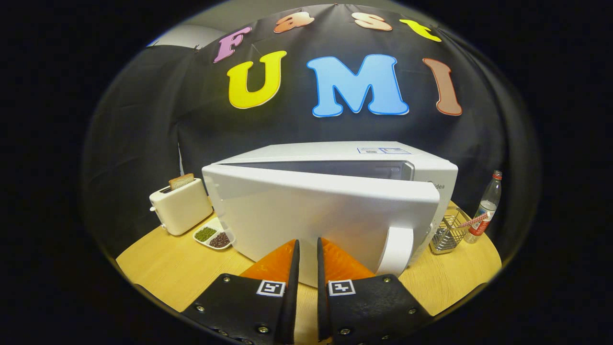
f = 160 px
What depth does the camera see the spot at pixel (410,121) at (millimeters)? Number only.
429
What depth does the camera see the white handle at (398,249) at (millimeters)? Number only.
91
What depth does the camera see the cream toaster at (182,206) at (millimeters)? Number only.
384
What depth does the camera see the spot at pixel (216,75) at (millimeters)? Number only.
525
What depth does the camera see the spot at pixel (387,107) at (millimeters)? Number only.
438
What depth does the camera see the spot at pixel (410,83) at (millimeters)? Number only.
368
